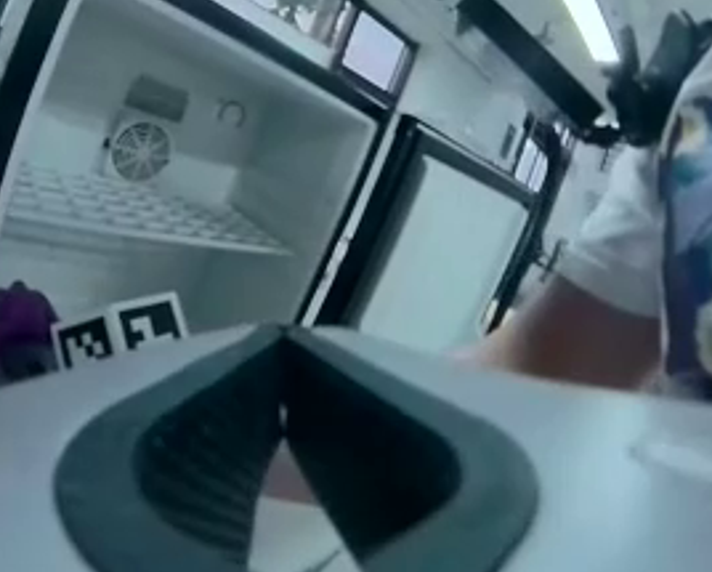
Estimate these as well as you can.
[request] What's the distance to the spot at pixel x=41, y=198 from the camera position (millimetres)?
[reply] 283 mm
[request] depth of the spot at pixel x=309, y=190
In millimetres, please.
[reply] 496 mm
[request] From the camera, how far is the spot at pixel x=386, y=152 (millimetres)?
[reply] 444 mm
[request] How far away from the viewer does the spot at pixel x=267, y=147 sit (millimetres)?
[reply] 529 mm
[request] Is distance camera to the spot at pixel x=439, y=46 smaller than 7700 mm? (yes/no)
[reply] yes
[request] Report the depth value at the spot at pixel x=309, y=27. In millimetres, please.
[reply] 2718 mm
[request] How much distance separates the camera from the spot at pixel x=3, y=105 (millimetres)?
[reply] 169 mm
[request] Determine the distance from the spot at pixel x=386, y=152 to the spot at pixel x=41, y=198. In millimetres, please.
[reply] 364 mm
